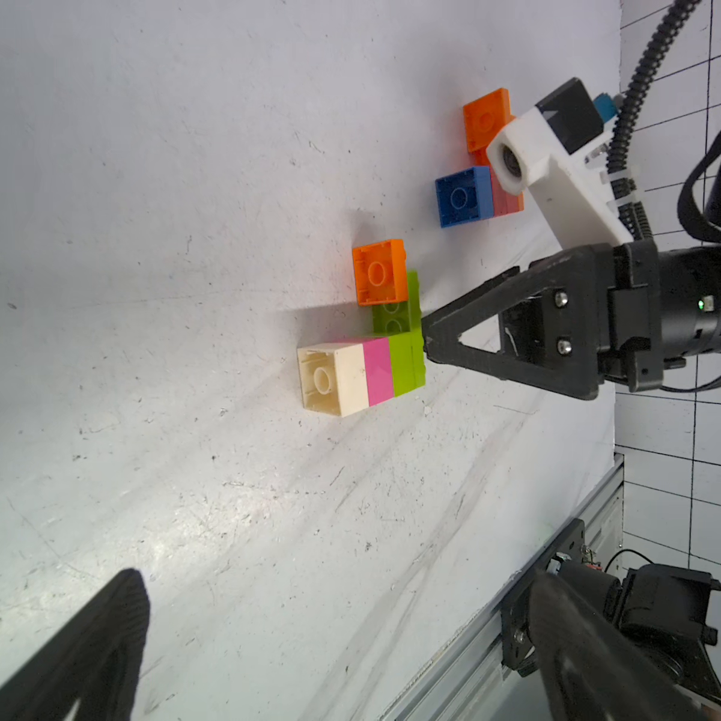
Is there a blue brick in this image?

Yes.

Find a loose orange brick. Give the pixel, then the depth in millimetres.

(486, 122), 299 millimetres

